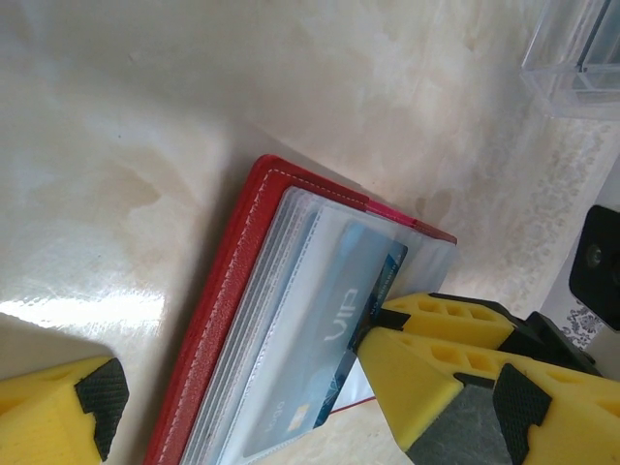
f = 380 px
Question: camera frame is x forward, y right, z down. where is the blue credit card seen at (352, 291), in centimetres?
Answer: (13.6, 1.7, 2.0)

